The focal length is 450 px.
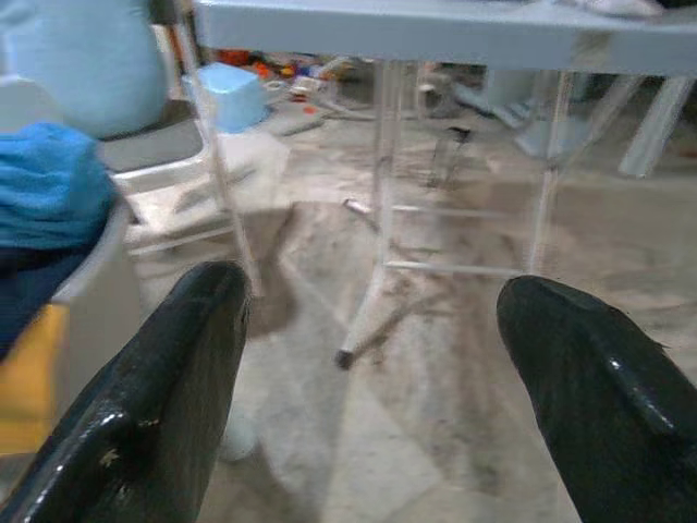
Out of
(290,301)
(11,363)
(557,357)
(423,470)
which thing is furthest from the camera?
(290,301)

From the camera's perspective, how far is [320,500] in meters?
0.811

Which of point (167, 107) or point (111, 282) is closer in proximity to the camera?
point (111, 282)

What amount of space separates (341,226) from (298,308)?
336 millimetres

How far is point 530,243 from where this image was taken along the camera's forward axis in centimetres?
98.8

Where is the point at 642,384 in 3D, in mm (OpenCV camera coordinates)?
(41, 17, 63)

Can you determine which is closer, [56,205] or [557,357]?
[557,357]

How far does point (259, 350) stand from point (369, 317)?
0.904 ft

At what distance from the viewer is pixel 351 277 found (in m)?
1.199

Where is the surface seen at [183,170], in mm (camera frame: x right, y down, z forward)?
(-327, -175, 855)

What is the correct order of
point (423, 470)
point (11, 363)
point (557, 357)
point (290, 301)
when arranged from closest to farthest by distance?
point (557, 357), point (11, 363), point (423, 470), point (290, 301)

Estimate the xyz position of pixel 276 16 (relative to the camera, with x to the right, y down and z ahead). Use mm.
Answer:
(-74, -236, 427)

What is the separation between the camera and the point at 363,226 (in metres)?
1.348

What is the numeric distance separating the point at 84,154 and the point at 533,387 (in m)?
0.484

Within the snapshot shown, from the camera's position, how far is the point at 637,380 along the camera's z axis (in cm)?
6.3

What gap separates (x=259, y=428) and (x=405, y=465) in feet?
0.979

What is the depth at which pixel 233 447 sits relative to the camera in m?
0.839

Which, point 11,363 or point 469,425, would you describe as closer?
point 11,363

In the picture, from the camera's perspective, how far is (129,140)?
3.037 ft

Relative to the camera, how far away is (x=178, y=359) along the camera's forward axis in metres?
0.064

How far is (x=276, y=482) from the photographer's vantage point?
83.3cm

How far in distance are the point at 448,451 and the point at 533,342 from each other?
867 mm

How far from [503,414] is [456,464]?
149 millimetres
